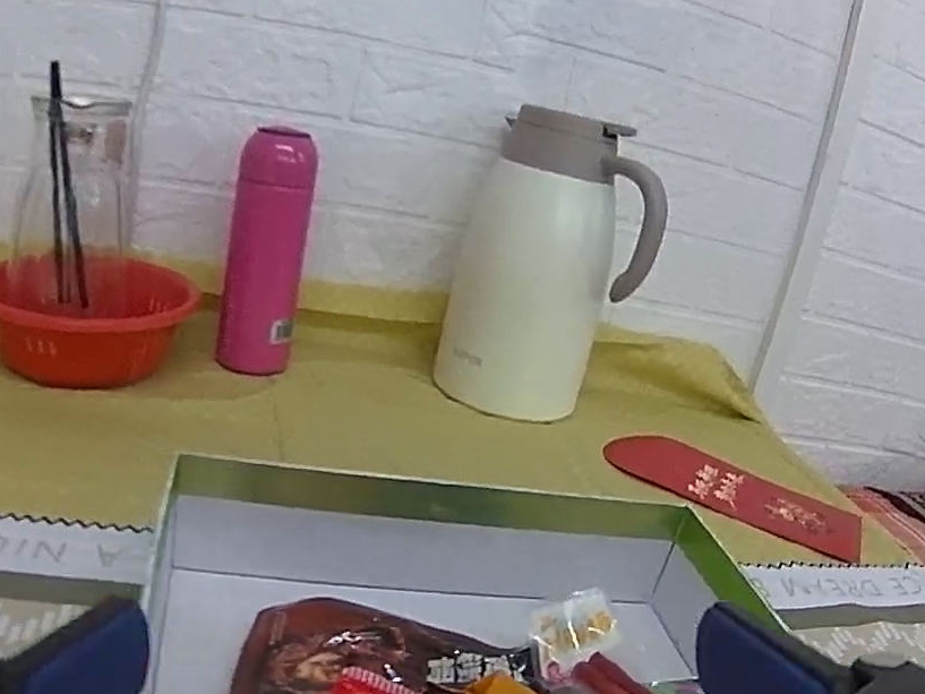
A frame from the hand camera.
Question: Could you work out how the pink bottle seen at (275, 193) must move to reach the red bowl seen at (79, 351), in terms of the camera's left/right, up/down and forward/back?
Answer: left: 129 millimetres / down: 127 millimetres / back: 73 millimetres

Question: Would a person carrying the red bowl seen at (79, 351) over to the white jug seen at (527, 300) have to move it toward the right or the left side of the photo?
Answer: right

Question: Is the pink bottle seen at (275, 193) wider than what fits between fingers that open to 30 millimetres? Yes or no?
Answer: yes

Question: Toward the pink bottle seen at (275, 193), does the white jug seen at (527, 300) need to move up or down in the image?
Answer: up

